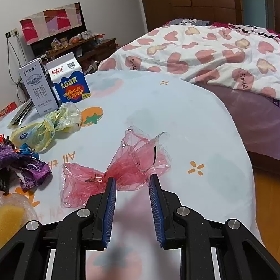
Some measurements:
Query: Need depth of the spot at (128, 42) from the camera. (Unit: metres)
Result: Somewhere near 3.25m.
Query: From the camera, how far is the heart-print quilt at (230, 56), in metres?
Result: Roughly 0.63m from the viewpoint.
Query: Estimate the true distance between the pink plastic wrapper at (116, 172) and the spot at (225, 9). (Unit: metres)
Result: About 3.38m.
